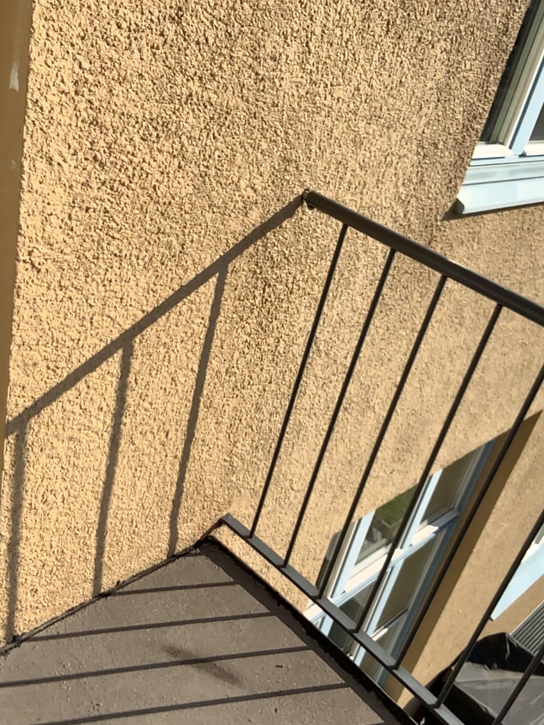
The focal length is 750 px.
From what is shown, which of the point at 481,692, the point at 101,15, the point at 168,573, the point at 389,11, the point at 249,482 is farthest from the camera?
the point at 249,482

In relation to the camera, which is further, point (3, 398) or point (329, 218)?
point (329, 218)

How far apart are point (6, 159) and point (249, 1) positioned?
0.50 metres

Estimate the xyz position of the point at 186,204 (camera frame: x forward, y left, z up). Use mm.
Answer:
(1442, 164, 301)

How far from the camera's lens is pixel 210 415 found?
1.85m

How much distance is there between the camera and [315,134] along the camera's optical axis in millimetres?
1614

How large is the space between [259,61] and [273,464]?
118 centimetres

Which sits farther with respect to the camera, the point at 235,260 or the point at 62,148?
the point at 235,260

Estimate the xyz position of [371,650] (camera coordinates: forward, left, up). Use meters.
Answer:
(1.89, -0.25, -0.73)

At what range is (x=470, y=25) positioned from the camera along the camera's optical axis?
1.82m

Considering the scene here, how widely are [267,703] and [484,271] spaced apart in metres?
1.47

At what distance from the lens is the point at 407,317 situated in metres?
2.34

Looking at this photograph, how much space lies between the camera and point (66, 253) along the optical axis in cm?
129

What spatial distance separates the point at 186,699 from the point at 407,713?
1.73ft

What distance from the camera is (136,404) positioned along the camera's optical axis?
5.36ft

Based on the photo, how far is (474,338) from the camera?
8.80ft

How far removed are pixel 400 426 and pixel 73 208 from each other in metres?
1.90

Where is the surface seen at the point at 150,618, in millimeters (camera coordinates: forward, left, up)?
(1851, 300, -636)

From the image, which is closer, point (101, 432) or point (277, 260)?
point (101, 432)

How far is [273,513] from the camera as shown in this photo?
7.73 feet

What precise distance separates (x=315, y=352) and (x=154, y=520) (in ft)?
2.05

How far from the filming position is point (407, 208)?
2054 millimetres

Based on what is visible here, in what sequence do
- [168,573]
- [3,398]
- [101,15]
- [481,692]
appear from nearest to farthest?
[101,15]
[3,398]
[481,692]
[168,573]
